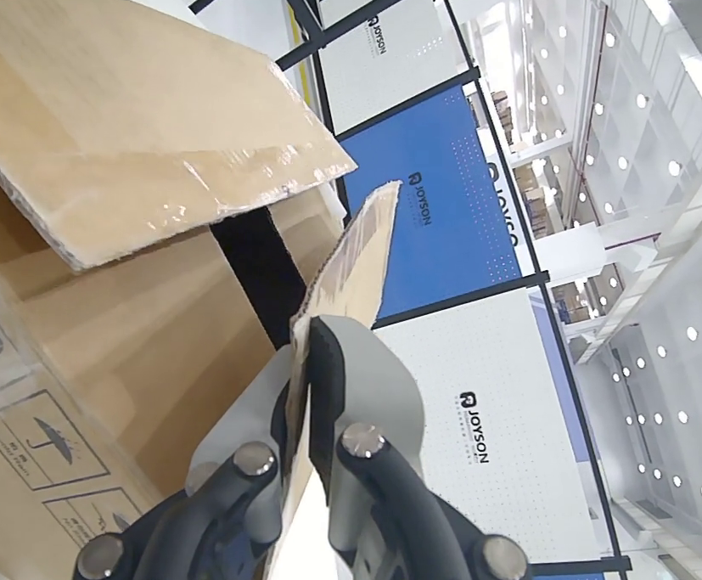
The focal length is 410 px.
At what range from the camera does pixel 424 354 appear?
2.501 metres

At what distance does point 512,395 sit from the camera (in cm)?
224.5

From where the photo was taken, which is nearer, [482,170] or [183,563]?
[183,563]

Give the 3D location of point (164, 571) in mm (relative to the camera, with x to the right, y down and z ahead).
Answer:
(-28, 42, 55)

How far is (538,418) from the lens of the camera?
2163mm

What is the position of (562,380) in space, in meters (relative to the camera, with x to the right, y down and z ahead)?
(1.101, 0.483, 2.176)

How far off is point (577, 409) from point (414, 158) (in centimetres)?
183.4

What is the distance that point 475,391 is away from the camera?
7.628 feet

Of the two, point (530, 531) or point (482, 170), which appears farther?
point (482, 170)

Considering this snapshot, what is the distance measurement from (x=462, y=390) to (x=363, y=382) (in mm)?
2410

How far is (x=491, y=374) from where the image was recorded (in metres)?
2.320

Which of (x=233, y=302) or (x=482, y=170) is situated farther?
(x=482, y=170)

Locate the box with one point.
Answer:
(44, 284)

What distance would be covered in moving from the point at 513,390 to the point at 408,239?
112.4 cm

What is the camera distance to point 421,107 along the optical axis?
9.663ft

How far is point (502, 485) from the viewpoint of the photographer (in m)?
2.134

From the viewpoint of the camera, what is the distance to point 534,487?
6.804 feet

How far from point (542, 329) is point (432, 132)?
1485 mm
